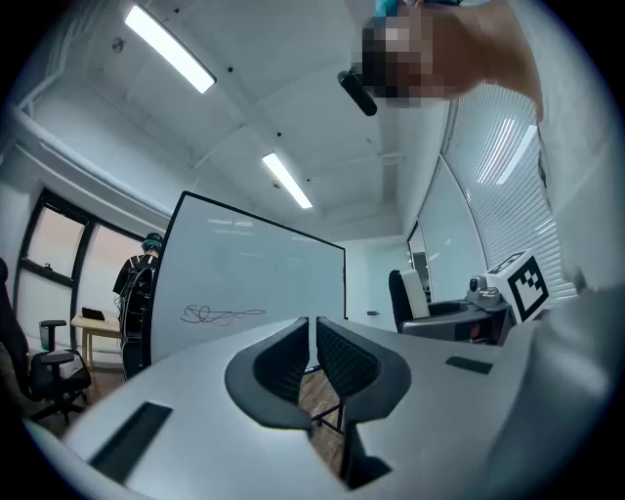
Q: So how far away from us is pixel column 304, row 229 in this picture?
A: I'd estimate 13.1 ft.
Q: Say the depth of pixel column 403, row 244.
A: 9.2 ft from the camera.
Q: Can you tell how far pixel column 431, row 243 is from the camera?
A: It's about 5.2 ft away.
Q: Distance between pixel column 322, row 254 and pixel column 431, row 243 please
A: Around 5.0 ft, point to point.
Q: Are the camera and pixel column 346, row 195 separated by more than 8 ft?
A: yes
